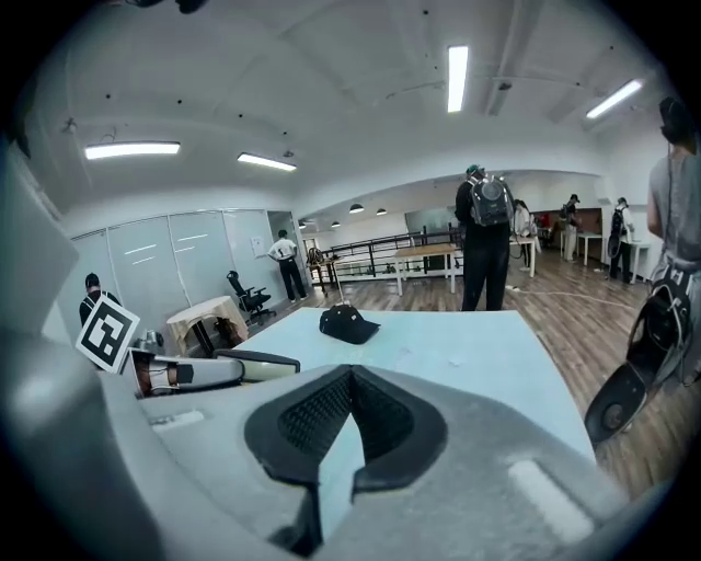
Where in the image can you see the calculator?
(257, 361)

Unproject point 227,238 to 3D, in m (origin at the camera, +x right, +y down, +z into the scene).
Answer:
(-2.568, -0.915, 2.842)

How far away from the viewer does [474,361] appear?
0.403m

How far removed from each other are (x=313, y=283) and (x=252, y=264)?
204.3 cm

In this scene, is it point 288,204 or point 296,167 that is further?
point 288,204

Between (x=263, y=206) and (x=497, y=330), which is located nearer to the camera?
(x=497, y=330)

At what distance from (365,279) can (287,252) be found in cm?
208.0

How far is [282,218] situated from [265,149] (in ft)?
6.221

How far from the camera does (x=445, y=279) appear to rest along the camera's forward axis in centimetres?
312.3

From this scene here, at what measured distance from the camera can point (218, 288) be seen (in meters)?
2.700

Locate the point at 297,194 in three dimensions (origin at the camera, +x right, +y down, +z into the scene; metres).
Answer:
(-1.645, -2.627, 4.419)

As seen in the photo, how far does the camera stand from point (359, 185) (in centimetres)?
366.2

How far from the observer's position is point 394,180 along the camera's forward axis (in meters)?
3.292

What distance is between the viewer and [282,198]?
4027 mm

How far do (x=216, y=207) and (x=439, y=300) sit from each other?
4449 millimetres

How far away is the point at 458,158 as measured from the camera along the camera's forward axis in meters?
2.578

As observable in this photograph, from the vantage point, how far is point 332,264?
391.6cm

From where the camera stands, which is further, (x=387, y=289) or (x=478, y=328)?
(x=387, y=289)
